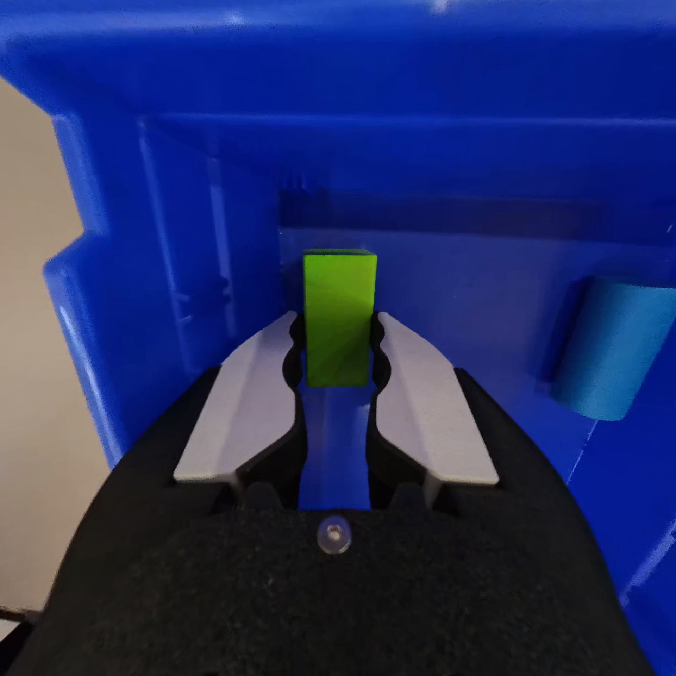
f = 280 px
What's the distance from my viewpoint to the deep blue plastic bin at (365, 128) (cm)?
6.6cm
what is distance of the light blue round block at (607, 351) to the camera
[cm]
12.6cm
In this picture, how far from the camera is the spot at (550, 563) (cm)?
4.9cm
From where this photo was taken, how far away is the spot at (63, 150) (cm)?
5.3cm
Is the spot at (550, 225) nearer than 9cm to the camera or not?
nope
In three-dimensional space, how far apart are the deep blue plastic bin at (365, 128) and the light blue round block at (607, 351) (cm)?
13.9cm
